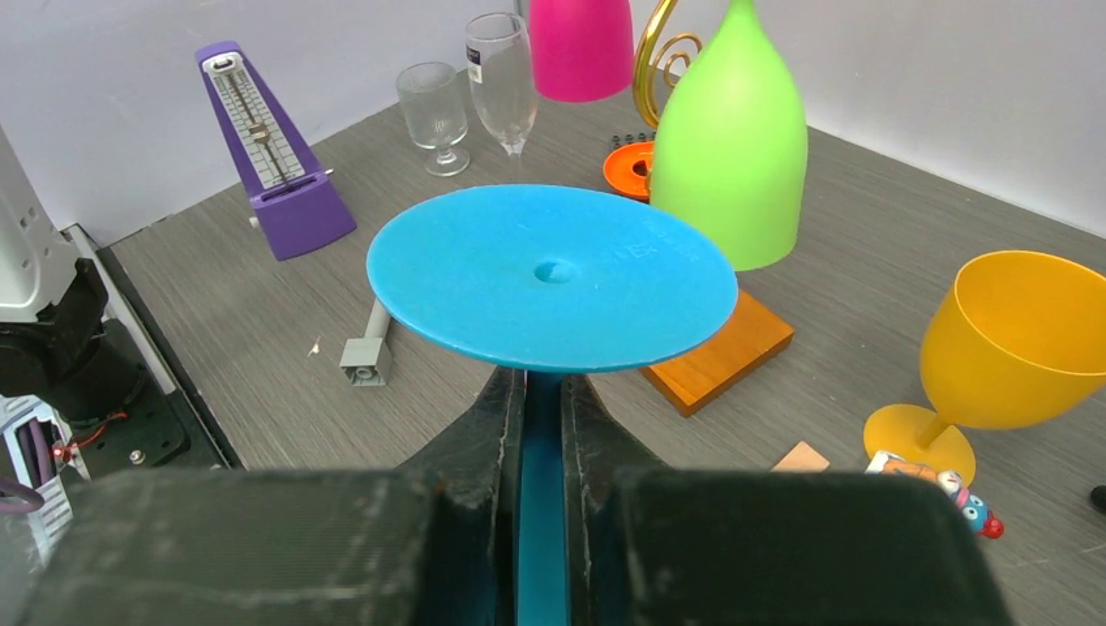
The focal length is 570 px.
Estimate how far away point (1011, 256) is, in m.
0.31
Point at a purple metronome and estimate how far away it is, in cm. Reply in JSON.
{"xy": [305, 221], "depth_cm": 59.3}
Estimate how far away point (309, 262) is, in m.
0.61
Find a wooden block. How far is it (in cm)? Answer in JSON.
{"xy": [693, 378], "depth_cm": 44.9}
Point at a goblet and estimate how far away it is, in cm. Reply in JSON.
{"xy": [1015, 335], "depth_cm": 33.8}
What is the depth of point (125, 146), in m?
0.67
